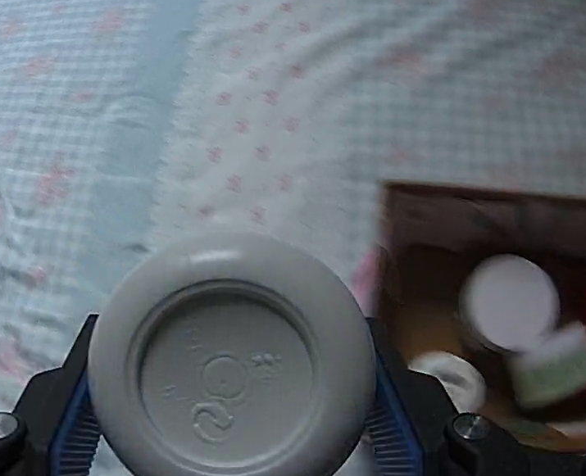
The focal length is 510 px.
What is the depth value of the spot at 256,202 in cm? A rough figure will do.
43
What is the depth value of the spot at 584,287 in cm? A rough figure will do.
36
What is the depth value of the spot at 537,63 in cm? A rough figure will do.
44
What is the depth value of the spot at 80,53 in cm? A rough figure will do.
51
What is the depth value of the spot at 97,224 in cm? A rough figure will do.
44
